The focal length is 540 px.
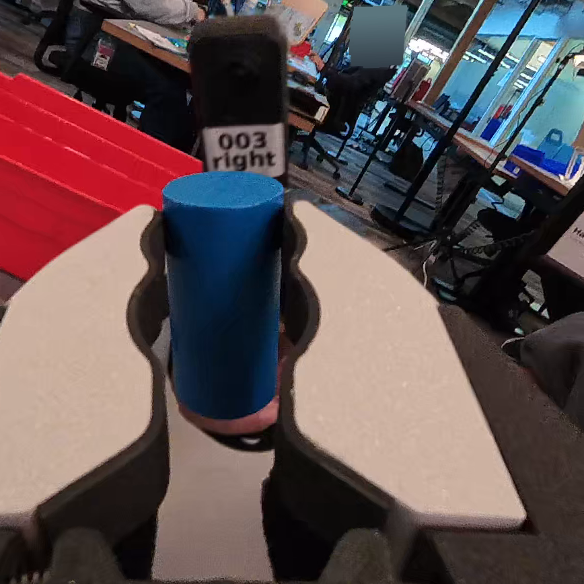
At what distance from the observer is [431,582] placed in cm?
6.6

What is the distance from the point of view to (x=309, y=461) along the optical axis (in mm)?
71

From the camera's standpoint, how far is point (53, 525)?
62mm

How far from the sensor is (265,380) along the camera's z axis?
146 millimetres

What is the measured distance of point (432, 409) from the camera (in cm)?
7.9

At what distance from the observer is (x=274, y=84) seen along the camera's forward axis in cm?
24.3

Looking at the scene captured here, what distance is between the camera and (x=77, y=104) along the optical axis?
54.4 centimetres

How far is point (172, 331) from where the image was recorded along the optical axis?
0.14m
